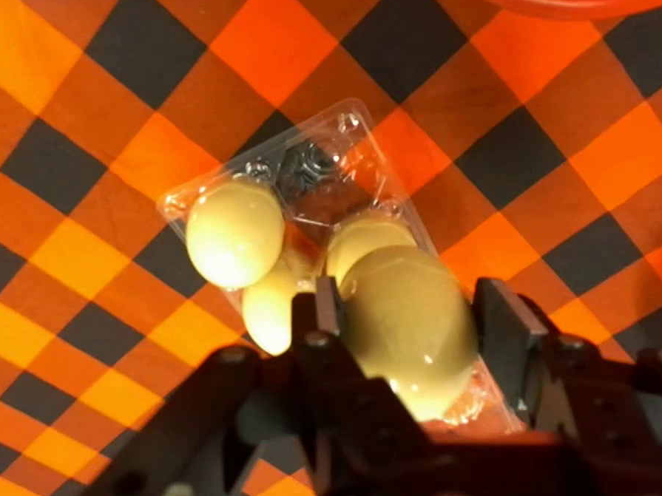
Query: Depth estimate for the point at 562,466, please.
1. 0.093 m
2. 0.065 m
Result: 1.
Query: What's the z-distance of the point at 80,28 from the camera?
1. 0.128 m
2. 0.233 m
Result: 2.
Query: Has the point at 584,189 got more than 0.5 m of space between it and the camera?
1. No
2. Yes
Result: 1.
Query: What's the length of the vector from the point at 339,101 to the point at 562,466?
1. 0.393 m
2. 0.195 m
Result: 2.
